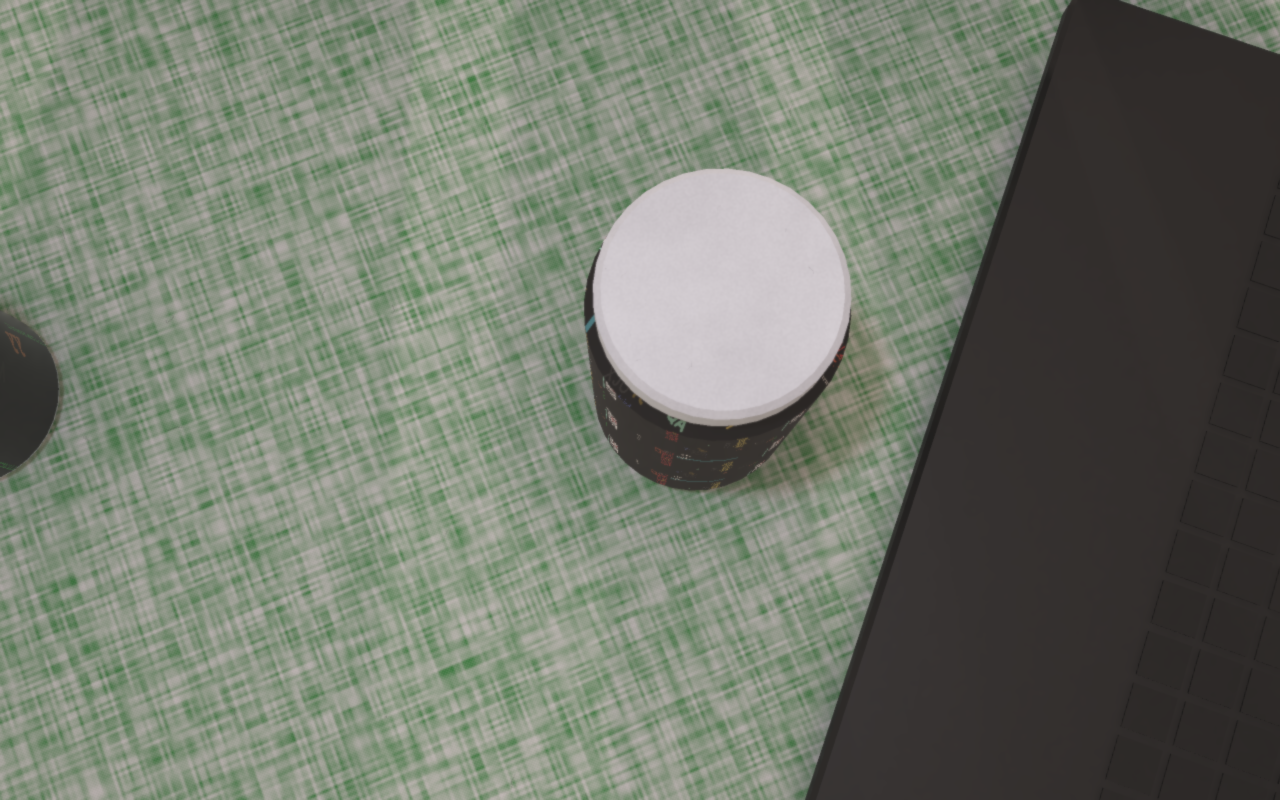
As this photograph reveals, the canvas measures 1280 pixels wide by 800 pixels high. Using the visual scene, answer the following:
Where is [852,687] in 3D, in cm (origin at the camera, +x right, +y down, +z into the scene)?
(7.4, 10.1, 47.3)

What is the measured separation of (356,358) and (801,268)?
0.212 m

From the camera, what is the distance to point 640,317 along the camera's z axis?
0.350 m

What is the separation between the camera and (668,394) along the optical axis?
0.347m

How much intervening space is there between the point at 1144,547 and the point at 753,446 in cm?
17.8

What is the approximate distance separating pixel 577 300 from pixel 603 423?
0.208 ft

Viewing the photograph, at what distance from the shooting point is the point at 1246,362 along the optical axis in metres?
0.493

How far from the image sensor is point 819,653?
48.6 centimetres

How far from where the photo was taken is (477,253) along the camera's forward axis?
0.511m

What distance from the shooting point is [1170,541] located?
1.584 feet

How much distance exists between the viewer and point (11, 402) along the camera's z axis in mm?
459

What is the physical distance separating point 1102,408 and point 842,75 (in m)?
0.161

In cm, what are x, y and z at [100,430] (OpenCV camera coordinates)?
(-19.9, 1.1, 49.8)

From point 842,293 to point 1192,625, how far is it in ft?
0.714

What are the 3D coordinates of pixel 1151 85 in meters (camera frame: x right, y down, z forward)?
(0.194, -0.120, 0.513)

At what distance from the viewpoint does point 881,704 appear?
47.2cm

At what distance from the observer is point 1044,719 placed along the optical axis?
47.2 centimetres

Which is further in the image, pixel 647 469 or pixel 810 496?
pixel 810 496

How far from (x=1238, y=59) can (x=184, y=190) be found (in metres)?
0.405
